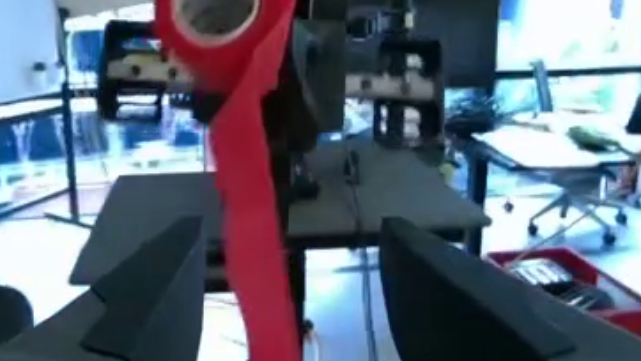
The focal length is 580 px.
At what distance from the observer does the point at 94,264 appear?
106.0cm

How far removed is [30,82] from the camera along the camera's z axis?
3048 mm

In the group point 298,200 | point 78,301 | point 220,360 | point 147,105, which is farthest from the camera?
point 220,360

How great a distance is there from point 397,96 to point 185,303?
241 millimetres

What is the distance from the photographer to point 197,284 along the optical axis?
3.57 inches

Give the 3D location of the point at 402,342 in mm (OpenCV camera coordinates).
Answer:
(13, 26, 97)

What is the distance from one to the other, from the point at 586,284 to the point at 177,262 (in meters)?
2.947

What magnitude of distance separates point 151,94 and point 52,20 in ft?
10.731

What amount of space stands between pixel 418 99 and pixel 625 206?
14.184ft

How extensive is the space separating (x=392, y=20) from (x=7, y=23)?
2.377 metres

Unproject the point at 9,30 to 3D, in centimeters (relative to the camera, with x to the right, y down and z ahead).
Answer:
(-169.5, -81.5, 286.7)

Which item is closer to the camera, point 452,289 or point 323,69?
point 452,289

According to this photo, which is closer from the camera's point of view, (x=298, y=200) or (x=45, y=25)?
(x=298, y=200)

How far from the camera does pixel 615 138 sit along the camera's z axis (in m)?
2.594

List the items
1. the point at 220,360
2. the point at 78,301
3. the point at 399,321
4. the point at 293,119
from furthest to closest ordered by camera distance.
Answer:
the point at 220,360, the point at 293,119, the point at 399,321, the point at 78,301

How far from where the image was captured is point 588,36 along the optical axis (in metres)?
3.960

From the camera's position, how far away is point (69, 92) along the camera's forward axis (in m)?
3.271

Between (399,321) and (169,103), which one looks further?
(169,103)

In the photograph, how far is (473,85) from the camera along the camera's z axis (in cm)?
378.6

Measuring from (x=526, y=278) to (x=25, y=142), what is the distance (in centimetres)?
282.0

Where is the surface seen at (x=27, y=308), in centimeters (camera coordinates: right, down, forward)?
(-79.7, 35.2, 148.1)

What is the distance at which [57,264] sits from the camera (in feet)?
9.662

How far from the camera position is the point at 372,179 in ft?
4.323
